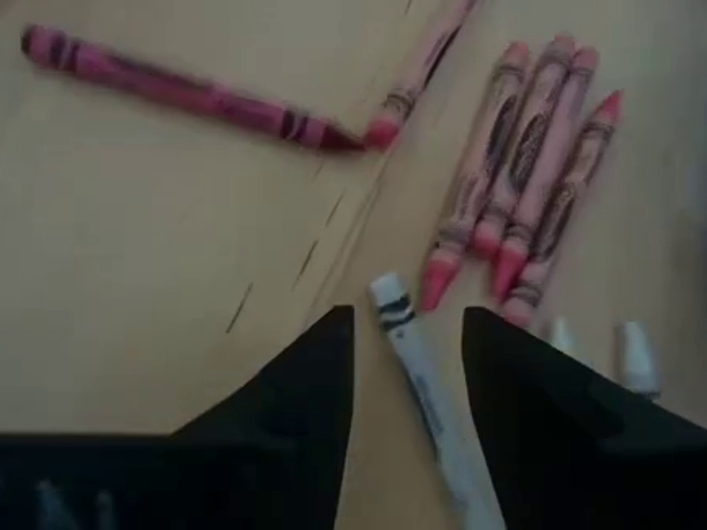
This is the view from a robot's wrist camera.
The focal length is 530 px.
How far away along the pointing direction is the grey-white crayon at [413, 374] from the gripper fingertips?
1.8cm.
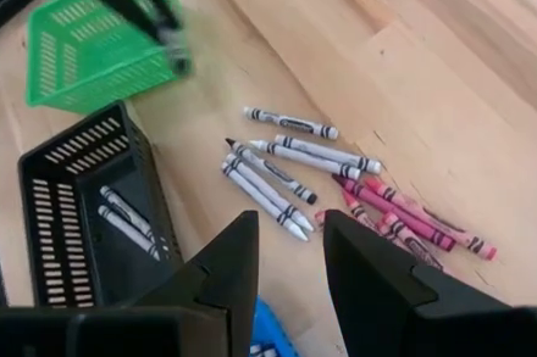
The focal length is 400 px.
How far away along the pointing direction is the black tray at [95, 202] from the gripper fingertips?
22.6cm.
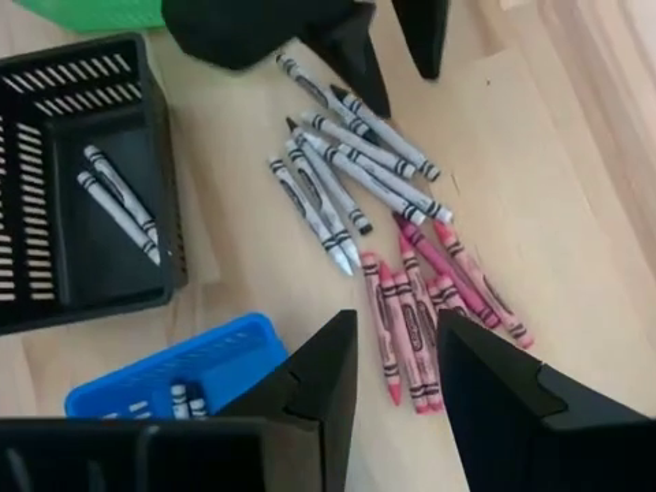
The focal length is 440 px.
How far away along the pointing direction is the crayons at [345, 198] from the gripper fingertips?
17.2cm.
